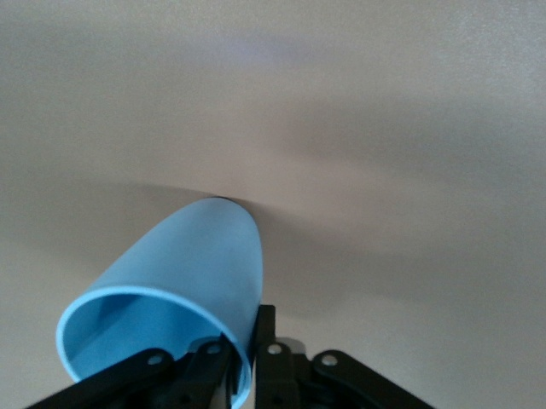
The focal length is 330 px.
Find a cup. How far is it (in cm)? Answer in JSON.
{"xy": [184, 285], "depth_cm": 11.9}
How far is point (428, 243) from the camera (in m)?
0.214
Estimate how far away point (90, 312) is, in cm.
14.2
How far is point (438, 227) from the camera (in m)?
0.209
